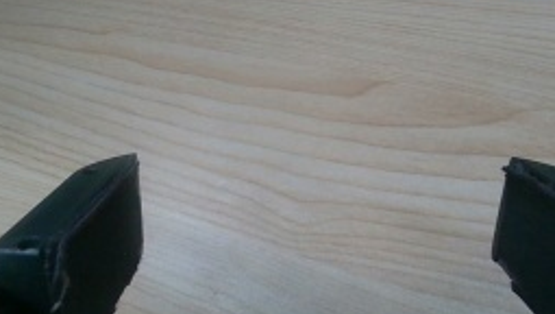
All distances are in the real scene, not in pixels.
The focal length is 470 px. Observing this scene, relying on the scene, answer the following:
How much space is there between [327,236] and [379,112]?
5.9 cm

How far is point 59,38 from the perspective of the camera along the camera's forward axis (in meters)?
0.231

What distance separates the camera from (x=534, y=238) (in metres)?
0.086

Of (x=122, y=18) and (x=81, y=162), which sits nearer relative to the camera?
(x=81, y=162)

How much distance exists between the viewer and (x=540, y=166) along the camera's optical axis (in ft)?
0.293

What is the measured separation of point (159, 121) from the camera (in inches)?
7.24

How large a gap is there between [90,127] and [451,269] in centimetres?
13.9

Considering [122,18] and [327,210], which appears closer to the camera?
[327,210]

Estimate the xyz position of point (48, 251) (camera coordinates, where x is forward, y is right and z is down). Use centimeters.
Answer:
(6.3, -3.1, 1.3)

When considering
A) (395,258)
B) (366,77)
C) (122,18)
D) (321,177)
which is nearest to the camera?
(395,258)

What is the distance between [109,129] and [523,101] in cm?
15.7

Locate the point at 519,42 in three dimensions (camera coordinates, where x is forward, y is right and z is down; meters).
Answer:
(0.201, 0.102, -0.048)

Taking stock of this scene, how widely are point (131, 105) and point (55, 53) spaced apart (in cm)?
6.2

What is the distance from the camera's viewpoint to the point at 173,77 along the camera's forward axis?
7.96 inches

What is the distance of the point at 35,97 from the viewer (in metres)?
0.200

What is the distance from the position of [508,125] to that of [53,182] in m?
0.163

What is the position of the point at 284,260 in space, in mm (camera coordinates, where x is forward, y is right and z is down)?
(138, 2, 30)

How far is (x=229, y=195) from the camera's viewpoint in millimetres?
156

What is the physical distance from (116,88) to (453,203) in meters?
0.141

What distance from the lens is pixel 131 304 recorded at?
0.433ft

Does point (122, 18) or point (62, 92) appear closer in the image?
point (62, 92)

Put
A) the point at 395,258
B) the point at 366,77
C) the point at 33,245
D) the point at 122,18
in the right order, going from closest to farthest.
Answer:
the point at 33,245, the point at 395,258, the point at 366,77, the point at 122,18

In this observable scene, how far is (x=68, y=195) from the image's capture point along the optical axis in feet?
0.257
